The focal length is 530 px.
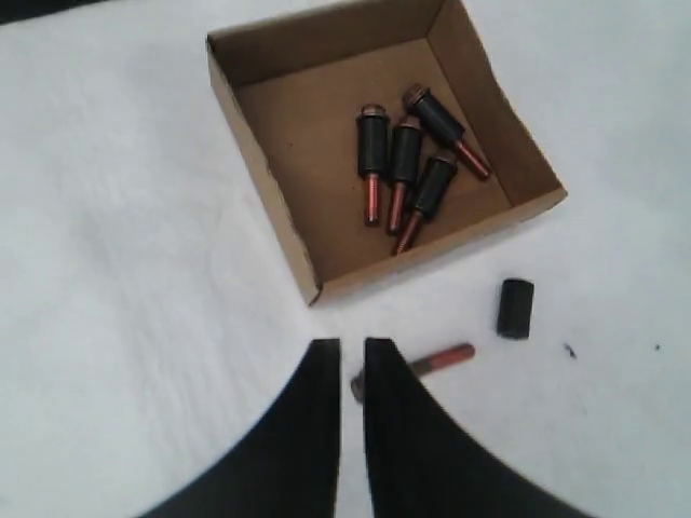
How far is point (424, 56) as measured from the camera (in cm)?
35.0

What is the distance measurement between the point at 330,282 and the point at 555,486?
0.17 metres

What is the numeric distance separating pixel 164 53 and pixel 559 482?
335 millimetres

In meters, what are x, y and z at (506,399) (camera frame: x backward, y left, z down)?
(-0.305, -0.091, 0.093)

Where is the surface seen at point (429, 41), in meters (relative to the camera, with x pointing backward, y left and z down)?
(-0.345, -0.053, -0.125)

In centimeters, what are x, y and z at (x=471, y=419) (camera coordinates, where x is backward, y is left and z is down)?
(-29.8, -6.9, 10.2)

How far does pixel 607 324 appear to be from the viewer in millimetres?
329

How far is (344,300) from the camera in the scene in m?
0.30

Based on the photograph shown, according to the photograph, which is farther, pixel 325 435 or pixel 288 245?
pixel 288 245

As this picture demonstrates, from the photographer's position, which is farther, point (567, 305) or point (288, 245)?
point (567, 305)

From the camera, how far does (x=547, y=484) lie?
0.30 metres

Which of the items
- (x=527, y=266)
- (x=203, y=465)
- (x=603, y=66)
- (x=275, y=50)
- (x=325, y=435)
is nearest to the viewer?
(x=325, y=435)

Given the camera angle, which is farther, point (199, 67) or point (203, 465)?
point (199, 67)

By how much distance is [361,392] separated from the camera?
283mm

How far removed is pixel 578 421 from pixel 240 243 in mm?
219

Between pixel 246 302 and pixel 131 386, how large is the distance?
0.07 meters

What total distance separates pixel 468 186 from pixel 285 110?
0.12 m

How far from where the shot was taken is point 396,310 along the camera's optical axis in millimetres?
306

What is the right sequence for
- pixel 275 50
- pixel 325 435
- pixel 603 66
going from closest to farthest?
pixel 325 435
pixel 275 50
pixel 603 66

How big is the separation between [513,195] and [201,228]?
187 mm

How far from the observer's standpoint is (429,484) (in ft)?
0.21

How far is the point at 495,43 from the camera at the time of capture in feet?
1.21

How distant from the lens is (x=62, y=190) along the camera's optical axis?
11.30 inches
